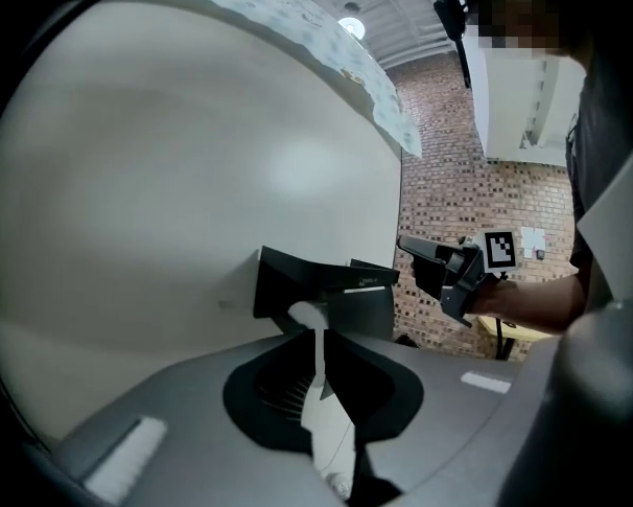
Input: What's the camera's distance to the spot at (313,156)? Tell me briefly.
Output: The depth of the spot at (313,156) is 233 mm.
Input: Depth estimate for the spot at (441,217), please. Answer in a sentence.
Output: The distance between the lens and the spot at (441,217) is 1582 mm.
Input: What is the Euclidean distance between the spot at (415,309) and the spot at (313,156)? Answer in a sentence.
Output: The distance from the spot at (415,309) to the spot at (313,156) is 2168 mm.
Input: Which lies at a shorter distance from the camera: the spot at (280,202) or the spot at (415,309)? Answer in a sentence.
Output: From the camera's viewpoint, the closer of the spot at (280,202) and the spot at (415,309) is the spot at (280,202).
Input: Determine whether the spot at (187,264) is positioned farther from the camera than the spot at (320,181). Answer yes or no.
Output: No
